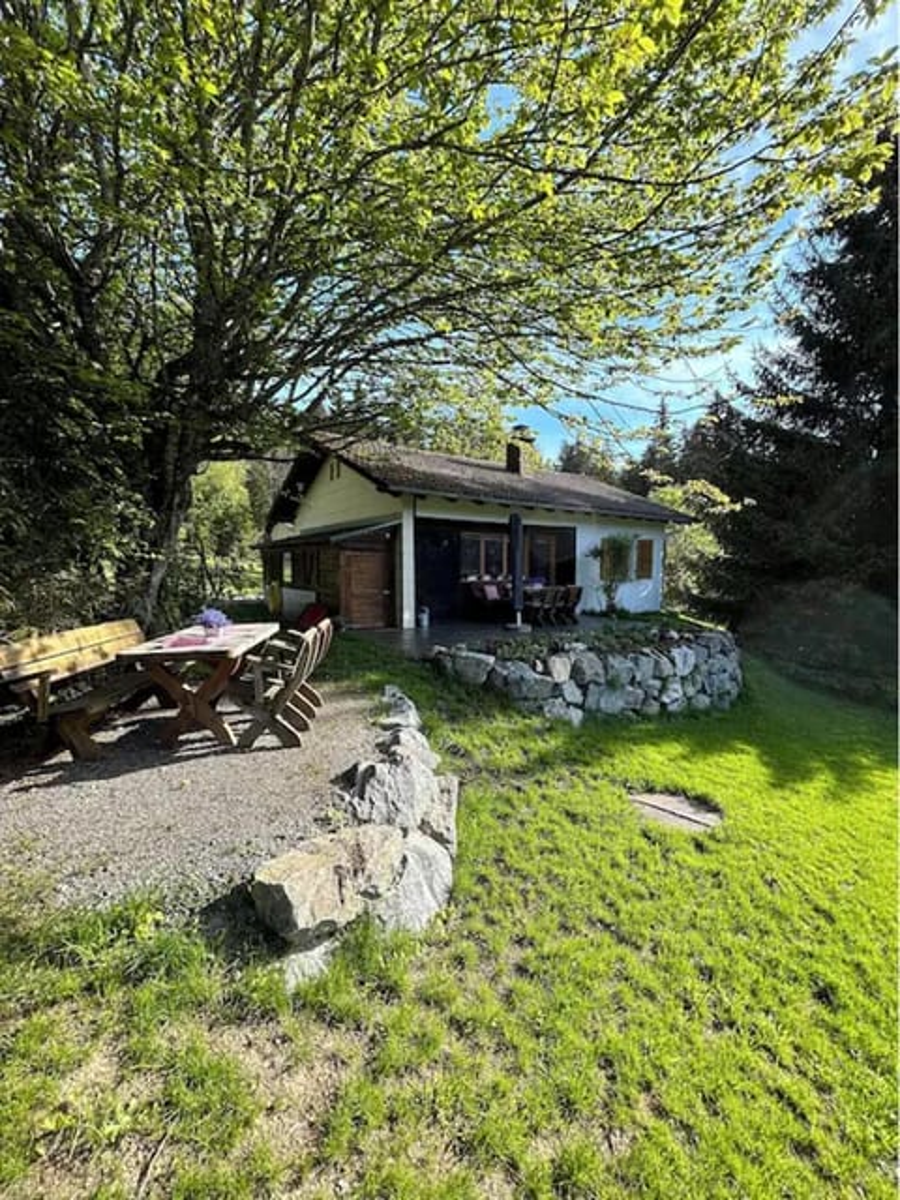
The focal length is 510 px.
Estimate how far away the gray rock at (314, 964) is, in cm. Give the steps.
Opposite edges: (282, 975), (340, 944)
Physical size ≈ 30.5 cm
Apparent size = √((340 − 282)² + (975 − 944)²) = 66 px
Depth = focal length × physical size / apparent size = 510 × 30.5 / 66 = 235.7 cm
